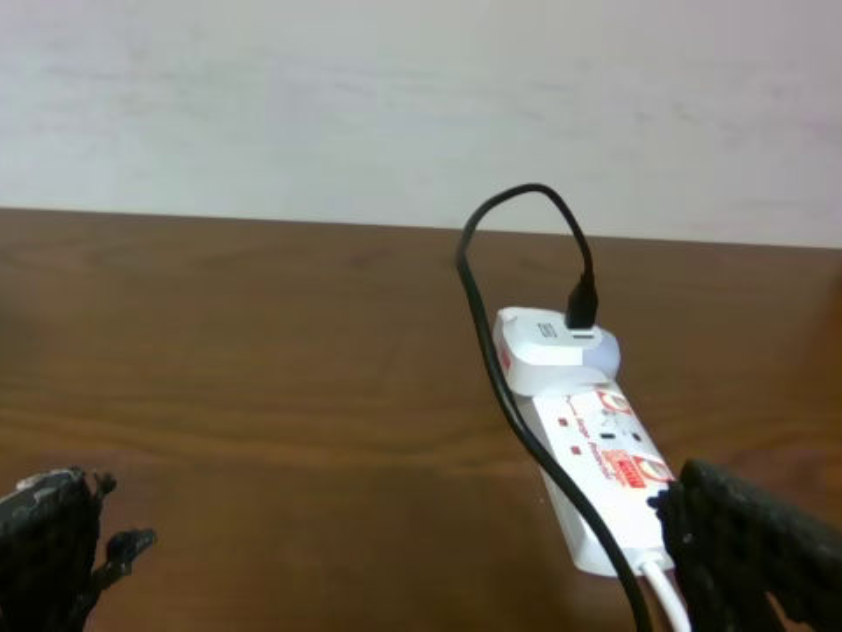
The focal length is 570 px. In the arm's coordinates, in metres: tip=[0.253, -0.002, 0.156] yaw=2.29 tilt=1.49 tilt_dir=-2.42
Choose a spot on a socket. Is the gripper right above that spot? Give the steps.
Socket: at (597, 446)
Going straight down, the gripper lands: below the image
Gap right in the image ≈ 0.126 m
Gap up in the image ≈ 0.168 m
Image right, in the arm's axes = (cos(yaw), sin(yaw)) = (cos(2.29), sin(2.29)) = (-0.659, 0.752)
Image up, in the arm's axes = (-sin(yaw), cos(yaw)) = (-0.752, -0.659)
Move = gap right * image right + gap up * image up = 0.126 * (-0.659, 0.752) + 0.168 * (-0.752, -0.659) = (-0.209, -0.016) m
Target = tip + move = (0.253, -0.002) + (-0.209, -0.016) = (0.044, -0.018) m
Distance to move = sqrt((-0.209)^2 + (-0.016)^2) = 0.210 m
Lined up (within 0.02 m)? 0.210 >= 0.02, so no
